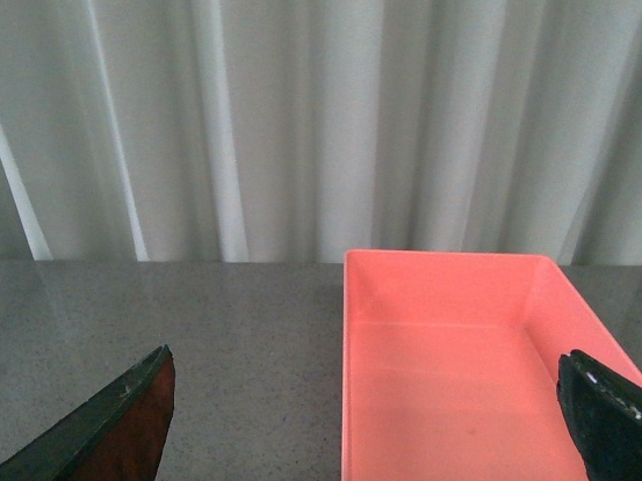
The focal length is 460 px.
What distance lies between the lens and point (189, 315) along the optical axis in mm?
609

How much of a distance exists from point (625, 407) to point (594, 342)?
419 millimetres

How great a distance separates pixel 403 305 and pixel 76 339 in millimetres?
411

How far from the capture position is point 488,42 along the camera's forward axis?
0.568 m

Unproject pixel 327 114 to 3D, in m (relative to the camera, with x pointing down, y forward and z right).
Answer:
(-0.173, 0.640, 0.009)

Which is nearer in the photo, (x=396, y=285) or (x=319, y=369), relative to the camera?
(x=319, y=369)

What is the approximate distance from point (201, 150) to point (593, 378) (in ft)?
2.177

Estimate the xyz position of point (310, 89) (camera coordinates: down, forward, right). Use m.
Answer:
(-0.206, 0.641, -0.014)

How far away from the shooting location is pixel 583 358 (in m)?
0.092

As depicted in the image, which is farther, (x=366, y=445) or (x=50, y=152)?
(x=50, y=152)

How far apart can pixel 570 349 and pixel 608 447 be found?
0.449 metres

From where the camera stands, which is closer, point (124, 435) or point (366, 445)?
point (124, 435)

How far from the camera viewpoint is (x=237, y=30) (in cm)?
57.3

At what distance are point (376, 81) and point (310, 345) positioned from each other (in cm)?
34.8

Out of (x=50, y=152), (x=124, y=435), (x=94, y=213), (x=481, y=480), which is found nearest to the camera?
(x=124, y=435)

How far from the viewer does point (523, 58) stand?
1.992 ft

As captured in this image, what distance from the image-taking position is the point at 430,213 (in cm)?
71.0

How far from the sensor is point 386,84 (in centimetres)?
61.5

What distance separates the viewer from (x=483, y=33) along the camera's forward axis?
56.5 centimetres

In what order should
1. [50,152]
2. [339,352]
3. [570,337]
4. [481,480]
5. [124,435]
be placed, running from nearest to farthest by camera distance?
[124,435] < [481,480] < [570,337] < [339,352] < [50,152]

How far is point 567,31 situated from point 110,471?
0.688 m

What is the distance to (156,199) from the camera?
696 mm

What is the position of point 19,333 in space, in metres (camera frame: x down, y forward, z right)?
(0.117, 0.574, -0.382)
